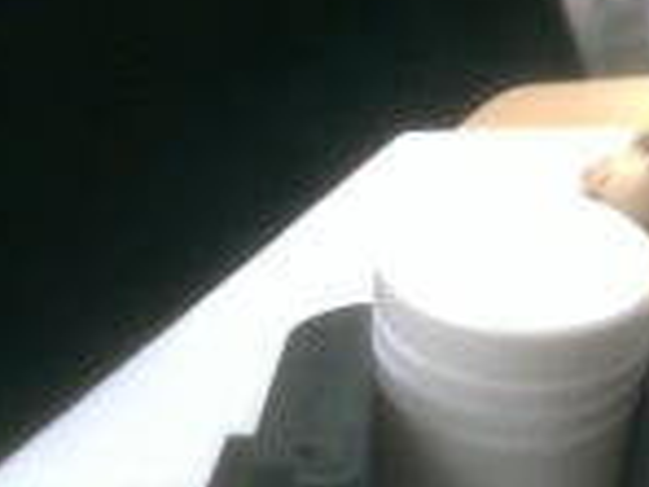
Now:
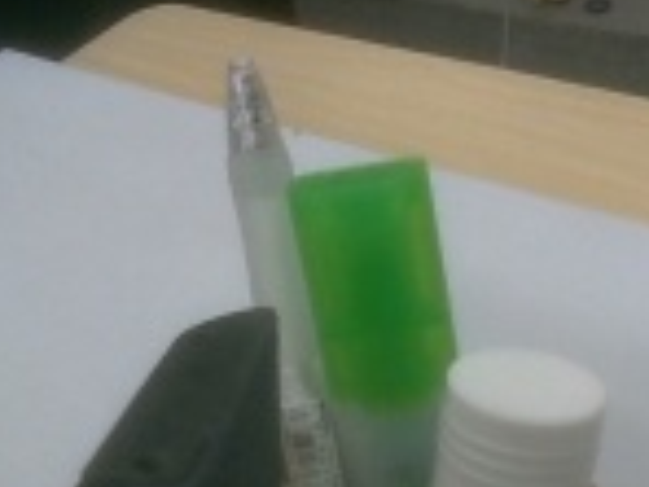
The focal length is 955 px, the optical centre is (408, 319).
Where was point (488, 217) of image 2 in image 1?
out of view
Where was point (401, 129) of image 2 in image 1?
out of view
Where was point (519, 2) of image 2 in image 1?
out of view
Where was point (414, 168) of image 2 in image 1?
out of view
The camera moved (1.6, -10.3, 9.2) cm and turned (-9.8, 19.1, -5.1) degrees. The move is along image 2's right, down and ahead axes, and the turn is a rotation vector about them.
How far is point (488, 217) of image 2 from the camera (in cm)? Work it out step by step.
Match in image 1: out of view, so can't triangulate
Depth ≈ 33.8 cm
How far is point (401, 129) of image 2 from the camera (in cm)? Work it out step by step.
Match in image 1: out of view, so can't triangulate
Depth ≈ 41.8 cm
